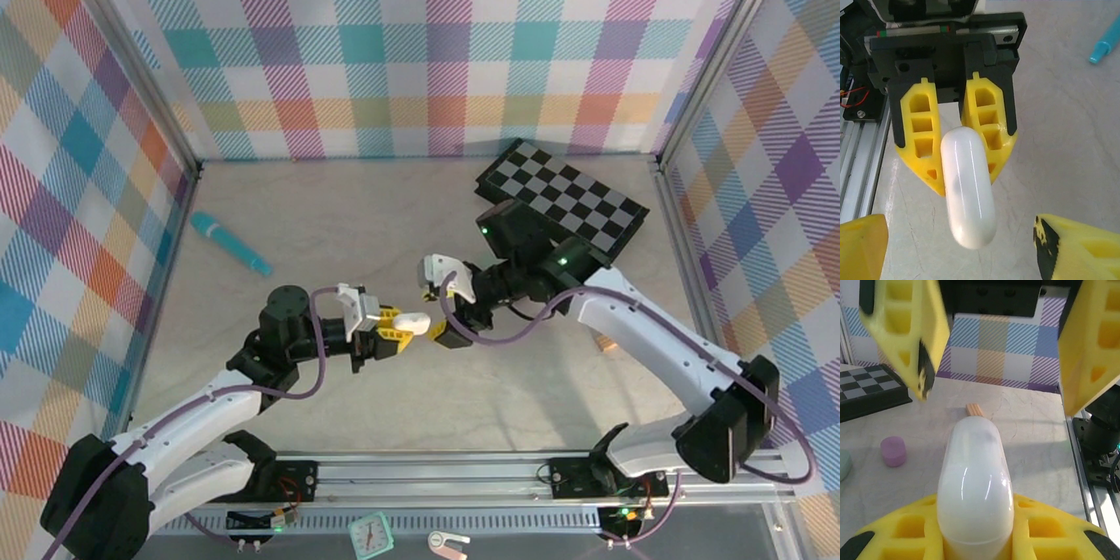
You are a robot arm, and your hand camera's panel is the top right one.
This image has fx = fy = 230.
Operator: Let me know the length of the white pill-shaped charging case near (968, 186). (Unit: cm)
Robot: around 5.8 centimetres
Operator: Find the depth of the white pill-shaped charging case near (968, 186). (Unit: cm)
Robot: around 10.3 centimetres
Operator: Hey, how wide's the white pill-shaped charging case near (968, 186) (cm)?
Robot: around 2.1 centimetres
